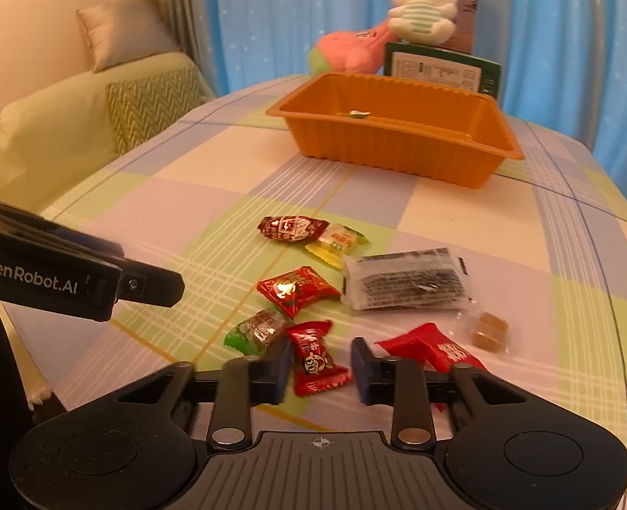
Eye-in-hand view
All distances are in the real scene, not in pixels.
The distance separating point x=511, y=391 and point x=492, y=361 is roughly 11.7 centimeters.
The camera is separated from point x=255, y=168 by 34.5 centimeters.
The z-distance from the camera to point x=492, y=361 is 16.4 centimeters.
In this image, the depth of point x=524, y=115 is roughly 65.5 centimeters.
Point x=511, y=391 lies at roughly 6.6 centimeters from the camera.
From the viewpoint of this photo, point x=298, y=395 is 15.4 centimeters away.
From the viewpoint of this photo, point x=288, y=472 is 4.6 centimeters away.
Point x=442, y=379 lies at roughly 8.3 centimeters from the camera.
